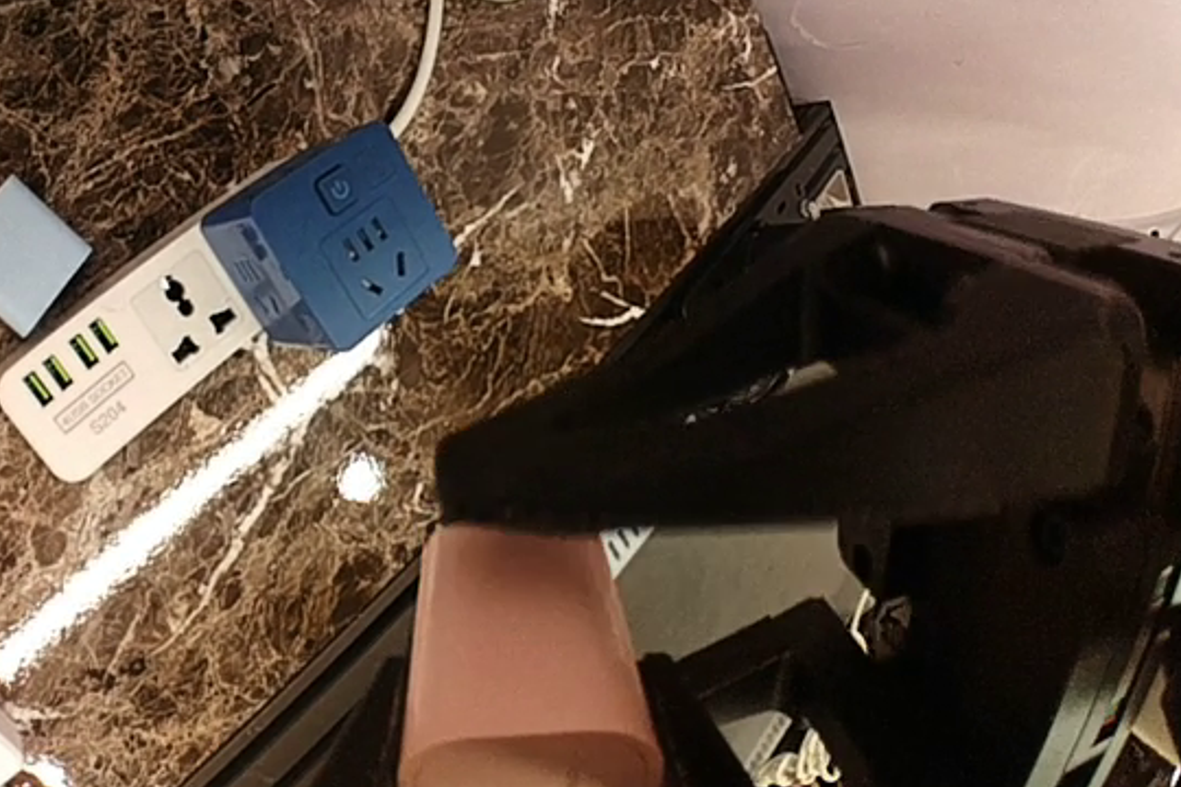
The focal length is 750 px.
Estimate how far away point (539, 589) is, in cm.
8.6
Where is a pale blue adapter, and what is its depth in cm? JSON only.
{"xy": [18, 254], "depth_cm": 22.1}
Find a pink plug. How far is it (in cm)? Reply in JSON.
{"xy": [523, 672], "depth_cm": 7.2}
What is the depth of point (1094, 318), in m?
0.06
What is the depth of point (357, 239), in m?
0.24
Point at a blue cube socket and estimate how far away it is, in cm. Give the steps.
Position in the image: (333, 259)
Opposite edges: (283, 166), (387, 322)
Apparent size = sqrt((387 - 283)^2 + (322 - 166)^2) = 187 px
True size: about 6.2 cm
Depth = focal length * true size / apparent size = 750 * 6.2 / 187 = 24.9 cm
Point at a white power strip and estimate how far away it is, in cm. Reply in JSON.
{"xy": [127, 359], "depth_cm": 24.6}
